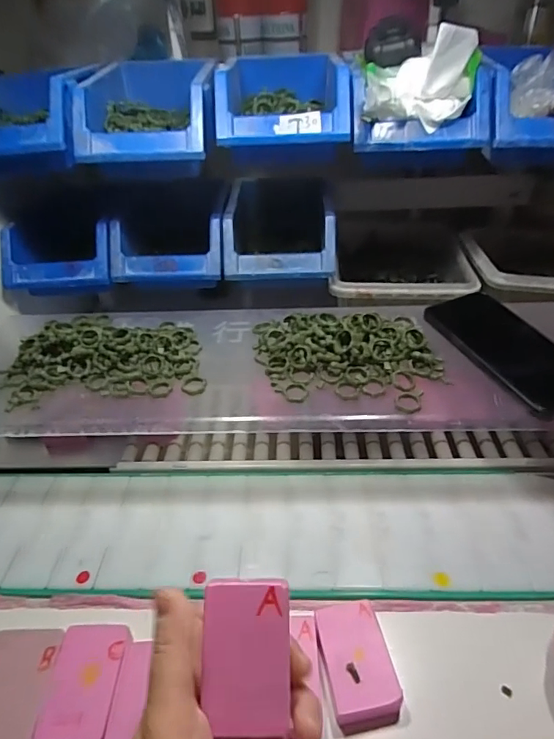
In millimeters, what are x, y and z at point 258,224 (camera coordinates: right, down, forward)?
(-24, -187, 622)

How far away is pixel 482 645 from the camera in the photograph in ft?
1.122

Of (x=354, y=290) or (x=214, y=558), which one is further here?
(x=354, y=290)

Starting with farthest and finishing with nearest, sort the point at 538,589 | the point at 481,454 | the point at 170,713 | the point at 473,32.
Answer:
the point at 481,454
the point at 473,32
the point at 538,589
the point at 170,713

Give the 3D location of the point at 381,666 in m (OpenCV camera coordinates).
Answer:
(0.069, 0.198, 0.319)

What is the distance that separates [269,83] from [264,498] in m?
0.455

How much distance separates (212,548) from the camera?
0.402m

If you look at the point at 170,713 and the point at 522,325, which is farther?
the point at 522,325

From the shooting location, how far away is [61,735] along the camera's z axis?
299 mm

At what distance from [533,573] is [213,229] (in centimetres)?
43.5

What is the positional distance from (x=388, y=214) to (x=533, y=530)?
443mm

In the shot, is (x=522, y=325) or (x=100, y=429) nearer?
(x=100, y=429)

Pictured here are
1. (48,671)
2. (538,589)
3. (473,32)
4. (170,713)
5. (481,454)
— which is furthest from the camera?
(481,454)

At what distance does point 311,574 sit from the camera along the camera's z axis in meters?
0.382

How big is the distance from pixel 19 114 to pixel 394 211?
0.468 metres

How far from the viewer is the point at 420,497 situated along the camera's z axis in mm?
436

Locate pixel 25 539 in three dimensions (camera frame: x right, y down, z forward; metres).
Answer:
(-0.218, 0.147, 0.415)

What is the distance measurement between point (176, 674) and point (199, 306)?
594mm

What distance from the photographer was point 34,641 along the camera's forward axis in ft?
1.110

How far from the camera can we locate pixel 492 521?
0.408 metres

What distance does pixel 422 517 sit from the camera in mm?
419

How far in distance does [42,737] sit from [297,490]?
0.251m

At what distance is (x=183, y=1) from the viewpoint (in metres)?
0.690
